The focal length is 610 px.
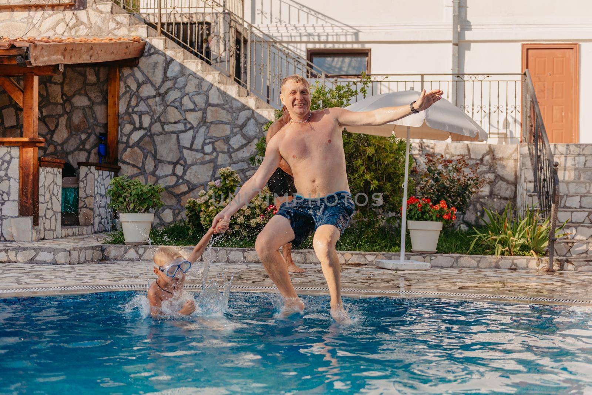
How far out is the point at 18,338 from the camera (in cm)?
344

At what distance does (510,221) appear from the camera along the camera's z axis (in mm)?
8664

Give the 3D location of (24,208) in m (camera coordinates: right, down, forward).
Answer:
(-3.89, 0.15, 8.77)

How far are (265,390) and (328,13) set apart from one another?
11.6 m

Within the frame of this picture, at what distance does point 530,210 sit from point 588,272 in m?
1.75

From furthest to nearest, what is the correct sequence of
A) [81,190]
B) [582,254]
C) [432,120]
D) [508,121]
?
[508,121], [81,190], [582,254], [432,120]

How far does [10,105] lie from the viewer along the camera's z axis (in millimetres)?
11641

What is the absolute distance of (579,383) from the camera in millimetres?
2674

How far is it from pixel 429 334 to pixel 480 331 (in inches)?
14.4

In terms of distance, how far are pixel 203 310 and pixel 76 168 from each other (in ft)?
26.4

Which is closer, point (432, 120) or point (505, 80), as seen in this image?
point (432, 120)

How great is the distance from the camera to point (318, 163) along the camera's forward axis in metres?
4.10

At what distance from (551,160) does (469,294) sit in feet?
10.9

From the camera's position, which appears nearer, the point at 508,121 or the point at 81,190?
the point at 81,190

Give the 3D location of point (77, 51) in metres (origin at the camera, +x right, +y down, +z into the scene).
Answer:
(-3.33, -2.22, 9.38)

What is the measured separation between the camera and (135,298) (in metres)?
4.96

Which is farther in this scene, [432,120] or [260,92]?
[260,92]

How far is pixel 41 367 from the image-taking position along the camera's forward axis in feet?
9.34

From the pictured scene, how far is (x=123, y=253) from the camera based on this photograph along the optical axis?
8.29 m

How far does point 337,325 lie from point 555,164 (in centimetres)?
475

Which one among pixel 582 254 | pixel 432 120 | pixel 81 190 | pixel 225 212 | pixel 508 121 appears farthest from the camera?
pixel 508 121

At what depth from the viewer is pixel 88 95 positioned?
37.7 feet

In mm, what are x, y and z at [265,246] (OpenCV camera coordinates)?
(-202, 321, 4051)
